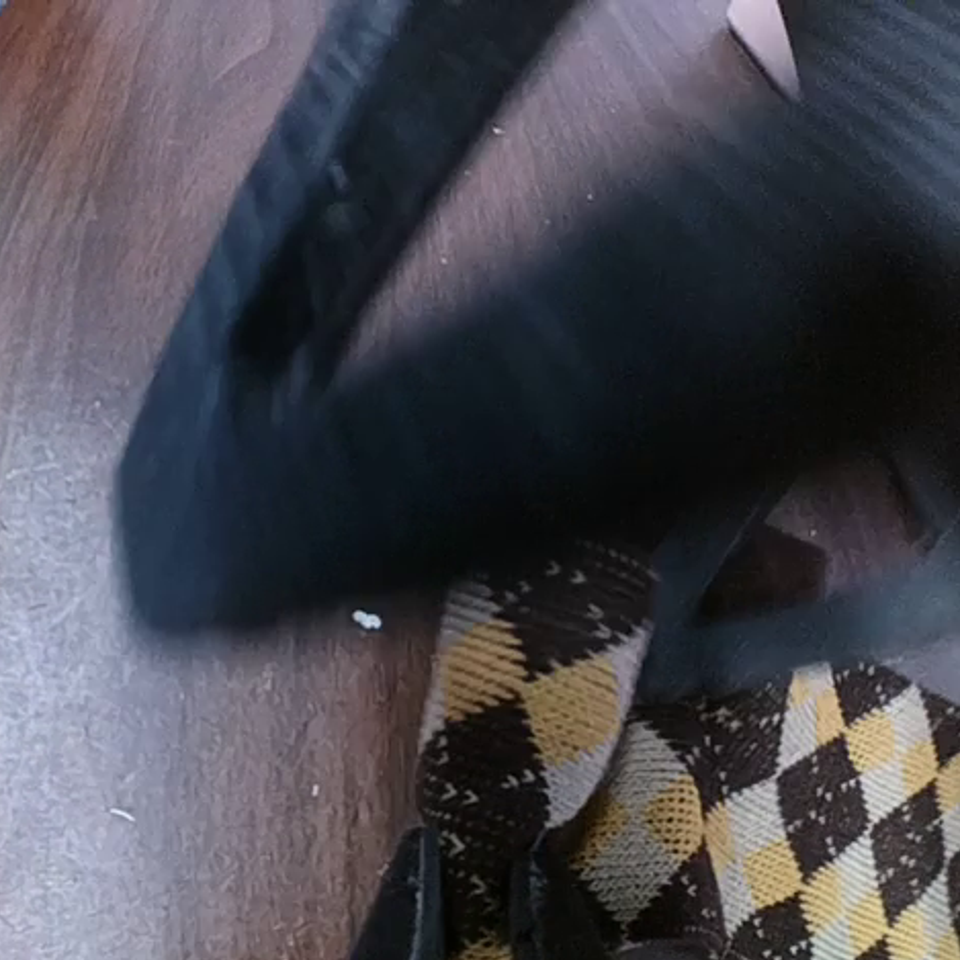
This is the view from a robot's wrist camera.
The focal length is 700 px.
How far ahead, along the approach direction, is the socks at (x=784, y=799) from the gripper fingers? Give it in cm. 1.9 cm
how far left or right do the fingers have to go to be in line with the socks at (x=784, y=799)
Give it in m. right 0.059 m
